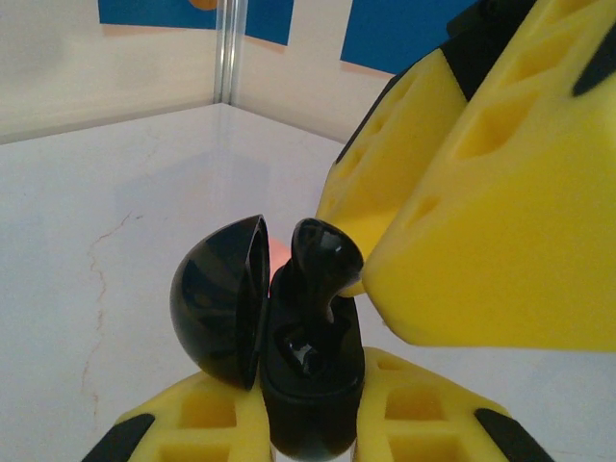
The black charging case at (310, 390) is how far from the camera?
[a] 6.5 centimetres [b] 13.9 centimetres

a

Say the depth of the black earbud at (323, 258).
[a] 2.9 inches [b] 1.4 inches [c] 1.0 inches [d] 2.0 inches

a

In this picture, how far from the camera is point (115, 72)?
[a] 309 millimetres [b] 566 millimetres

b

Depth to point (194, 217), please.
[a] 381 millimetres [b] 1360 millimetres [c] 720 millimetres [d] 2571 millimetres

a

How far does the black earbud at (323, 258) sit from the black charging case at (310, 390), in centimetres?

2.4 centimetres.

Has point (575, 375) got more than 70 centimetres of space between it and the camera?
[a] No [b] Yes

a

